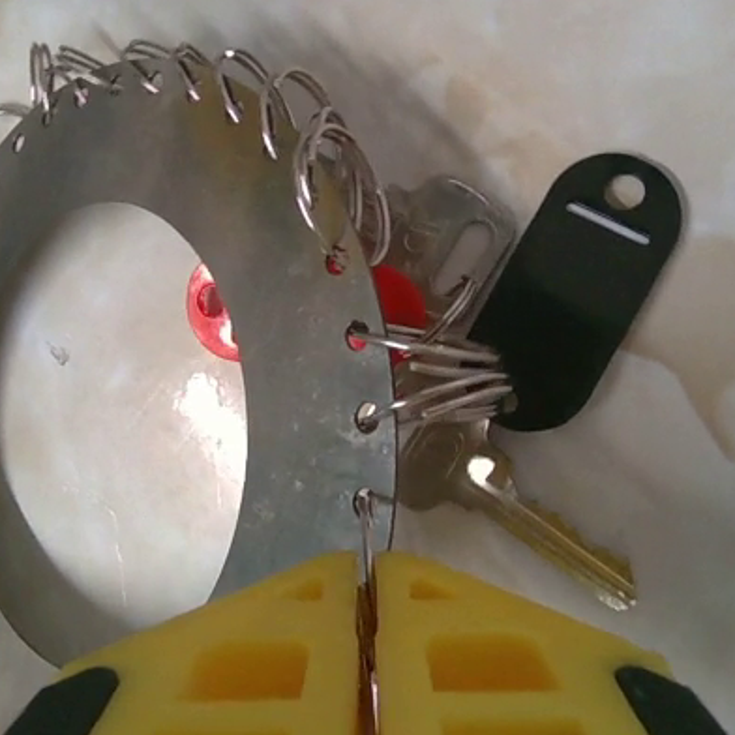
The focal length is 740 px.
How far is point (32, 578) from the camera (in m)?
0.157
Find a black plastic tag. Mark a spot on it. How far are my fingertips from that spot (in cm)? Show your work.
Where the fingertips would meet: pixel (370, 588), depth ~ 9.3 cm
Black plastic tag: pixel (587, 259), depth ~ 12.1 cm
Forward = object depth - fingertip depth = 12.1 - 9.3 = 2.8 cm
Right of the fingertips ~ 3.6 cm
Down from the fingertips ~ -4.4 cm
Distance = sqrt(forward**2 + right**2 + down**2) = sqrt(2.8**2 + 3.6**2 + (-4.4)**2) = 6.3 cm
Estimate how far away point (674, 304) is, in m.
0.118
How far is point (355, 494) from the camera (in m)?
0.101
